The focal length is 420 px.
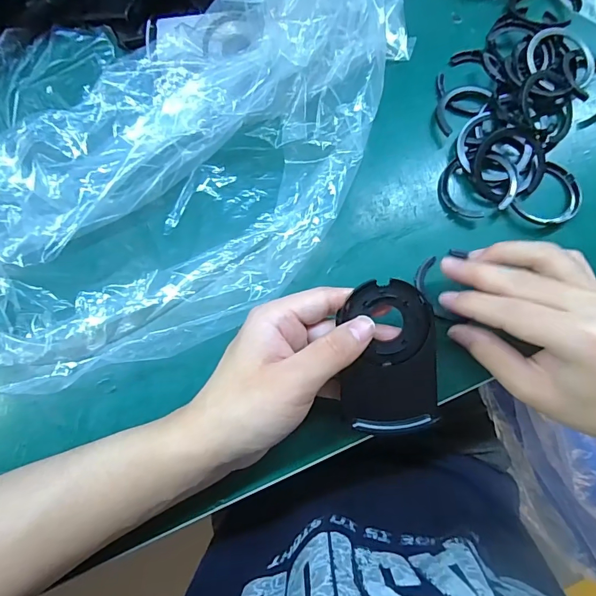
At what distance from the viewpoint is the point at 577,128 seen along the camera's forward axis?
31.2 cm

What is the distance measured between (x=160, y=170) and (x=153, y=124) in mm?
34

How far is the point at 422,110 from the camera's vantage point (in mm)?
319

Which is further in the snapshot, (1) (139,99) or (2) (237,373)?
(1) (139,99)

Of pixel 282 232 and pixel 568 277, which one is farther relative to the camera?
pixel 282 232

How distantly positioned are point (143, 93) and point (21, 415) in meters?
0.246

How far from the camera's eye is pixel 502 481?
51.0 centimetres

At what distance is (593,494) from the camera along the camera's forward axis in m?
0.575

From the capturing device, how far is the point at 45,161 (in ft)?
0.972

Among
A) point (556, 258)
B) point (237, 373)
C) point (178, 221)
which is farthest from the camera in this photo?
point (178, 221)

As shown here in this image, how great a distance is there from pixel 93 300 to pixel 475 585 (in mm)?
311

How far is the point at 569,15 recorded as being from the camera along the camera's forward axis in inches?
12.49

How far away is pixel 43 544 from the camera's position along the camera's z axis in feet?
0.694

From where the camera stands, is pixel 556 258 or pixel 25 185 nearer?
pixel 556 258

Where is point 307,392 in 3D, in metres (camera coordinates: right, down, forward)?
(0.005, 0.049, 0.216)

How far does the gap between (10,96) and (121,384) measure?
0.248 m

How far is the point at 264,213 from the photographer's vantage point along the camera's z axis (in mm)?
308

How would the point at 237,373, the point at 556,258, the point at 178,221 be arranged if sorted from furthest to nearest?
the point at 178,221
the point at 556,258
the point at 237,373

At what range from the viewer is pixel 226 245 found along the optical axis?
0.302 metres

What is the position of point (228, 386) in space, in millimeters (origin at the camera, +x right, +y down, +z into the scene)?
(-37, 47, 221)

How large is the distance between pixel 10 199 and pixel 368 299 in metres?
0.261

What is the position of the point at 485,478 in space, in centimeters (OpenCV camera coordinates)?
(22.4, 21.5, 50.0)

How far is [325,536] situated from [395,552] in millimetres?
56
